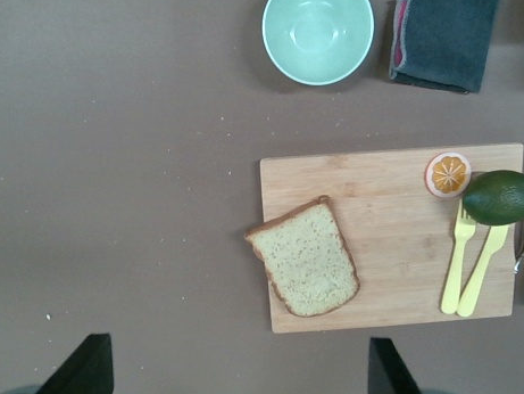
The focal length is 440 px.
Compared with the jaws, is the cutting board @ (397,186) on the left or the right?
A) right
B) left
A) right
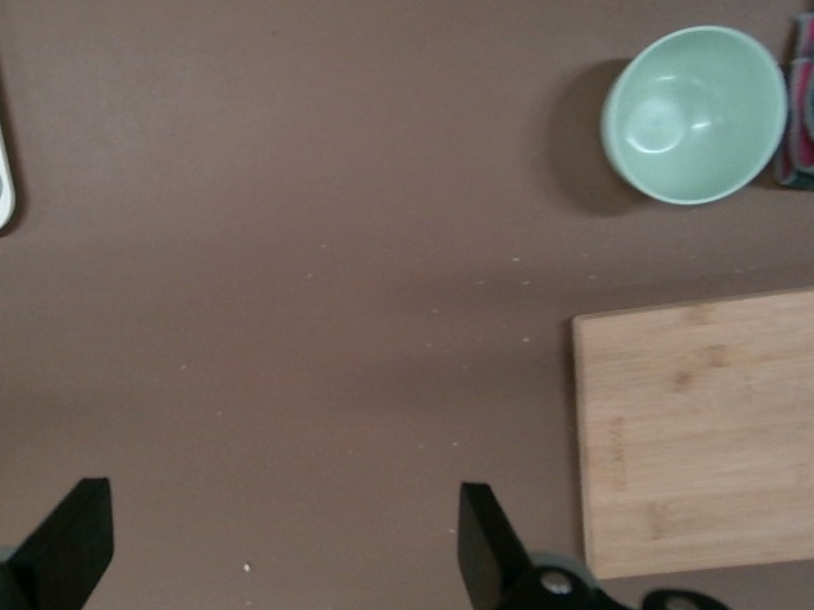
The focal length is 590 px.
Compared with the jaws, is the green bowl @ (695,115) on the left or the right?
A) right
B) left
A) right
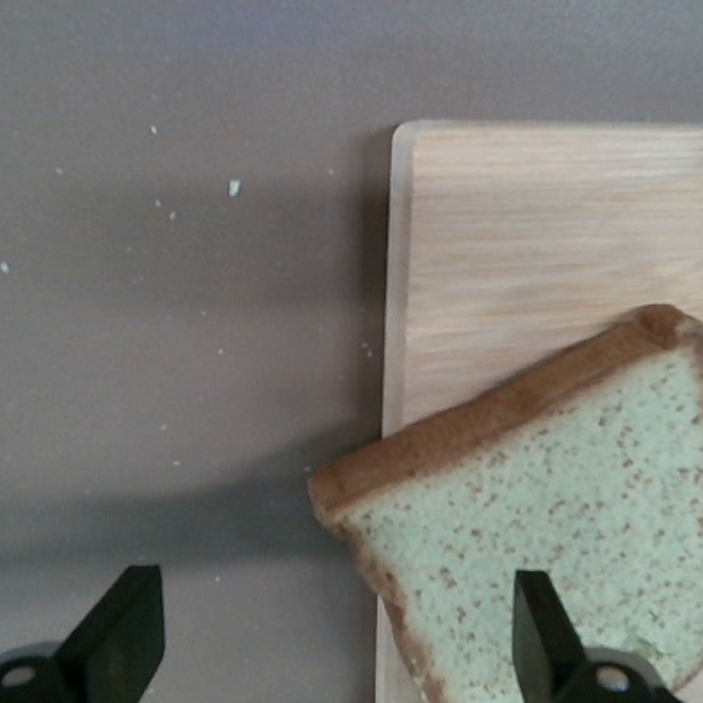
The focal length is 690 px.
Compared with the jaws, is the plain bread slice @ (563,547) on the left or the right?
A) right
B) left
A) right
